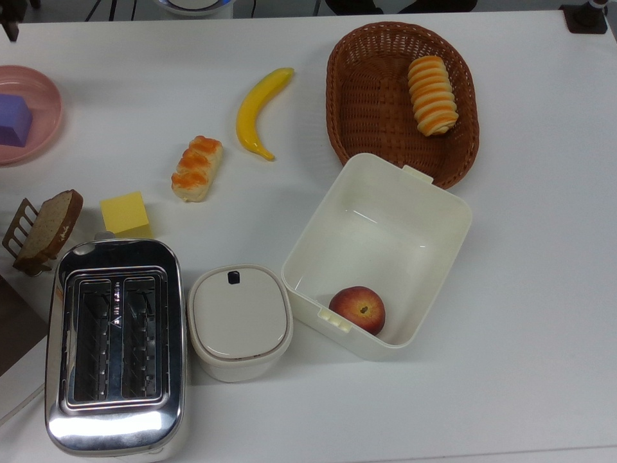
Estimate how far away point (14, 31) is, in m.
0.74
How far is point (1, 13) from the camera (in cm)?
70.3
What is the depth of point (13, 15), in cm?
69.9
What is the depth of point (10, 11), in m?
0.69
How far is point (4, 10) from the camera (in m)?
0.71
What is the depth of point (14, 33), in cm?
73.9
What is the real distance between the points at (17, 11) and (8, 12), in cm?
2.1
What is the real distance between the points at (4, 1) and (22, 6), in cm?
3.4
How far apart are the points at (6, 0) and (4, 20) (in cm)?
4.0
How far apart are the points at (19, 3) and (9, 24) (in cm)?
3.3
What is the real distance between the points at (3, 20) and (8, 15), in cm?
0.8
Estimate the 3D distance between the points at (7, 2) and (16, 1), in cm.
1.3
